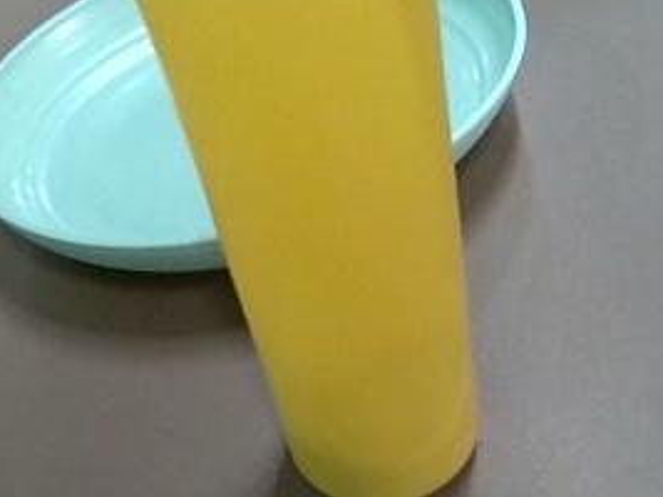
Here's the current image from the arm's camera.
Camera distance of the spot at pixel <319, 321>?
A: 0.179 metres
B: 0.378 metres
A
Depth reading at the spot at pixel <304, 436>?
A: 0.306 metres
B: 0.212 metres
B
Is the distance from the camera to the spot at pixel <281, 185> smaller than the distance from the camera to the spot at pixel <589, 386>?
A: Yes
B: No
A
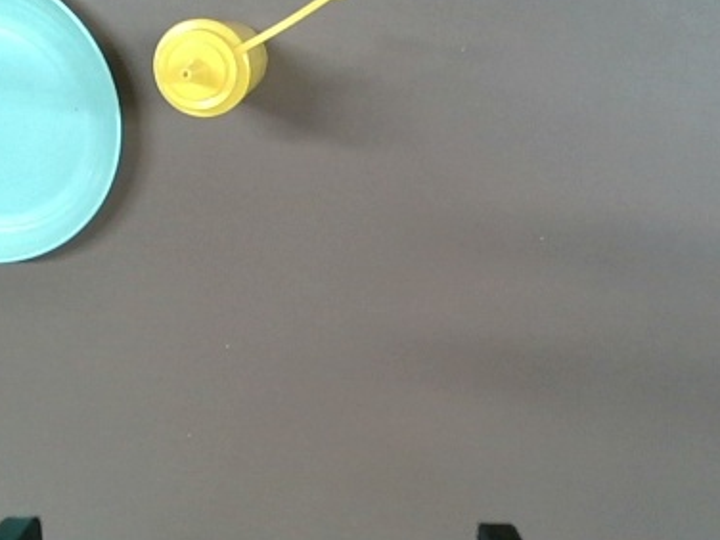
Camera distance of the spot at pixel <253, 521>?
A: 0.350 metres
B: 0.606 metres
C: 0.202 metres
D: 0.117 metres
B
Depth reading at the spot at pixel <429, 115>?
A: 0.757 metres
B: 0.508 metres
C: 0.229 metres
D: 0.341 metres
B
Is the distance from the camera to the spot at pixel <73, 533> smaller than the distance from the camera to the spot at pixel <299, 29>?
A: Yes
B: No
B
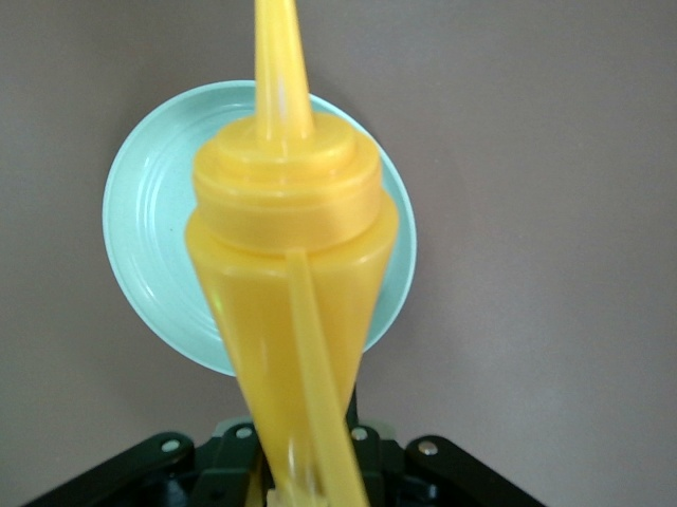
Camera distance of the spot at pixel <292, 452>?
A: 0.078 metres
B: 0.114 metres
B
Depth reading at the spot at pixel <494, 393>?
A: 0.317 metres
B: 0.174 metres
A
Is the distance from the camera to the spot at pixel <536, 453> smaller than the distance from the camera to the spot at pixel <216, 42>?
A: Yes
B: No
B
